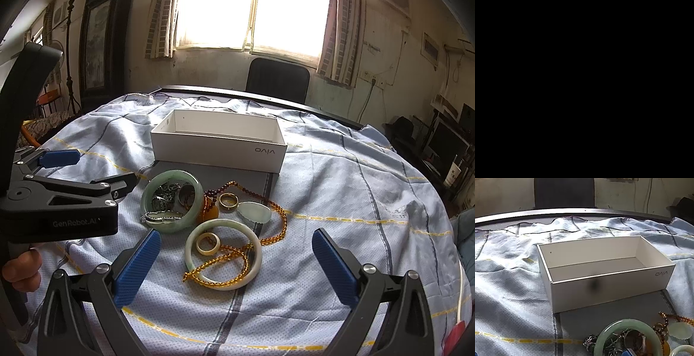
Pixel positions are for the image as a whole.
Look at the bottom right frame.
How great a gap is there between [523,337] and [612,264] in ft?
0.623

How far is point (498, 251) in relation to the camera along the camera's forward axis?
0.331m

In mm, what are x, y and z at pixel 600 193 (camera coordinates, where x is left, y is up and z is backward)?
(-140, 579, -1304)

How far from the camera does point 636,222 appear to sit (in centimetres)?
55.0

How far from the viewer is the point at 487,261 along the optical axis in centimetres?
26.6

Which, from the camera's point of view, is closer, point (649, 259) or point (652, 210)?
point (649, 259)

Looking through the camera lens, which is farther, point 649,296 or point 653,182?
point 653,182

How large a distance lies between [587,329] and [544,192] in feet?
3.835

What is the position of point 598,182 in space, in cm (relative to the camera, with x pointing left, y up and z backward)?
(-13.6, 65.1, -124.5)

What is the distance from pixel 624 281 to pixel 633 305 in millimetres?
37

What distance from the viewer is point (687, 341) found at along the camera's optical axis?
18.2cm

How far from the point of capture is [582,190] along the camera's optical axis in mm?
1192

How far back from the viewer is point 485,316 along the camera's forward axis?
0.179 metres

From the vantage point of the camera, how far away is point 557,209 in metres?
0.596

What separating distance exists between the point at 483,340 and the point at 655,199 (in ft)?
5.357

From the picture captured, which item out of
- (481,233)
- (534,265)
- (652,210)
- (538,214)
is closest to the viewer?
(534,265)

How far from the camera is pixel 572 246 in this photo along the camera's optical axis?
270mm
